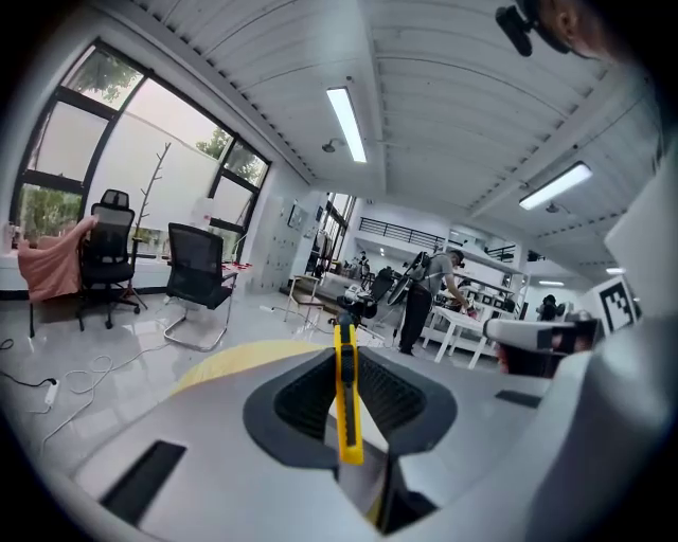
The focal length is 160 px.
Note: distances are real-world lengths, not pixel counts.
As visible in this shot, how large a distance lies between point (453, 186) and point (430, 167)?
0.641 m

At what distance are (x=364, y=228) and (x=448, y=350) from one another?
3715 mm

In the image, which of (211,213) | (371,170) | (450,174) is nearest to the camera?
(211,213)

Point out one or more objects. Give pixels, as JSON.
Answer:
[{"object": "thin yellow knife", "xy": [345, 397]}]

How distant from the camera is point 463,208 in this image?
2864 millimetres

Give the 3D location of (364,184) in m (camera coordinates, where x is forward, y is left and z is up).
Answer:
(3.448, -0.546, 2.003)

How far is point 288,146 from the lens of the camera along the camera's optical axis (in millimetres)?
2590

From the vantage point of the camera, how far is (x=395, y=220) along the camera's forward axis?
4.375 metres

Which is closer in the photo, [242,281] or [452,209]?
[242,281]

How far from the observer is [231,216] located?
2.563 m

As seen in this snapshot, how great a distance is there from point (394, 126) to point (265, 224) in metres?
2.577

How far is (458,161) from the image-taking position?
5.749 ft

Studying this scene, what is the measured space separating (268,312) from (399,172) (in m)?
3.298

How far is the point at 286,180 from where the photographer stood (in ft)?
10.128

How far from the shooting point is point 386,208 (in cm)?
444.4

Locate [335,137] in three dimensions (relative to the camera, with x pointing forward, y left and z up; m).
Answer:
(2.130, 0.099, 2.145)

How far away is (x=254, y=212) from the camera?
2.860m

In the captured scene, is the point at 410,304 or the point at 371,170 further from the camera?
the point at 371,170
